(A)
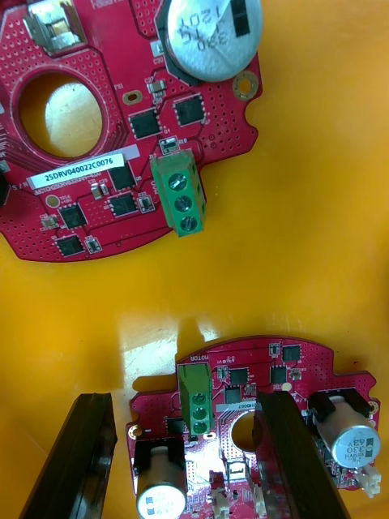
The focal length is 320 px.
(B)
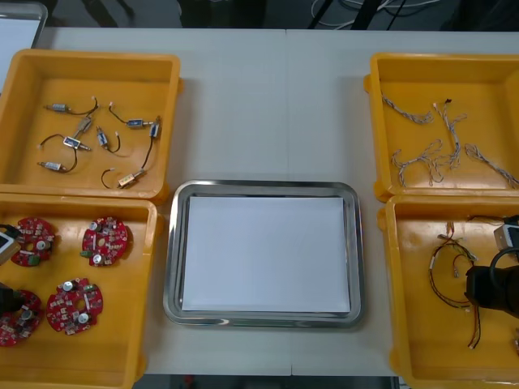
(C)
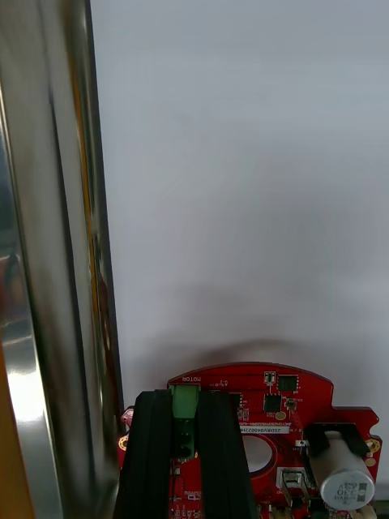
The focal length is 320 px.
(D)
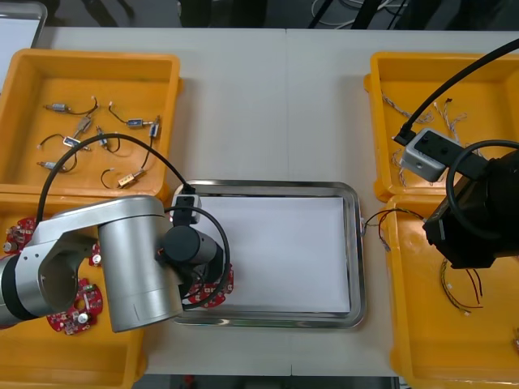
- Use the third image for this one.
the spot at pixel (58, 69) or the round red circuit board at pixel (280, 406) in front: the spot at pixel (58, 69)
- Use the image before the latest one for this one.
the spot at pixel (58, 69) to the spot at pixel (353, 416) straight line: 15.0cm
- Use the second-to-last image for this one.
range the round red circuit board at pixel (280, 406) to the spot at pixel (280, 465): 2.6cm
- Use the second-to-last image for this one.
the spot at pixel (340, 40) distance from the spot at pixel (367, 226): 6.0cm
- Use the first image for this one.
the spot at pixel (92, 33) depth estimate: 6.3cm
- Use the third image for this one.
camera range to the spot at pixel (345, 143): 10.5cm
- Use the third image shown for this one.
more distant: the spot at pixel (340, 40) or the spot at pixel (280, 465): the spot at pixel (280, 465)
